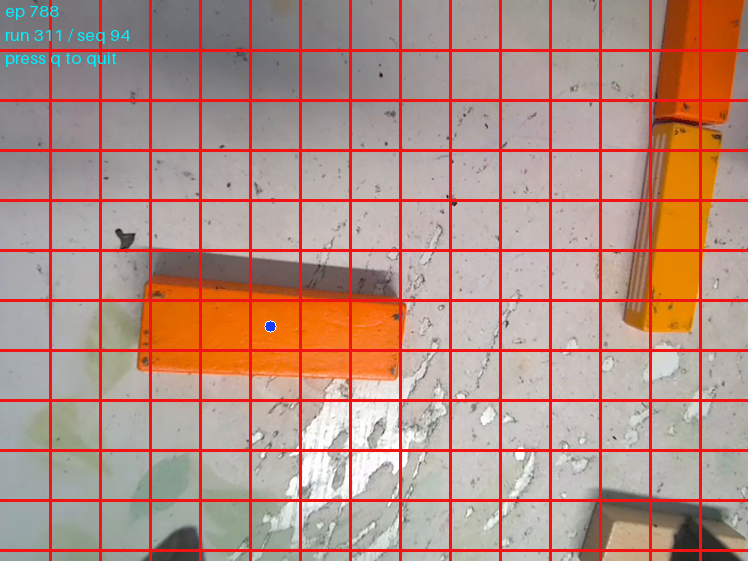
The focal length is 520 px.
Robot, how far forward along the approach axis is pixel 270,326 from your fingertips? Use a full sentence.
Pixel 270,326 lies ahead of the gripper tips, along the gripper axis, by 87 millimetres.
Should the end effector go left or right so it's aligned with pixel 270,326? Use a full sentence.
The lateral correction needed for pixel 270,326 is to the left.
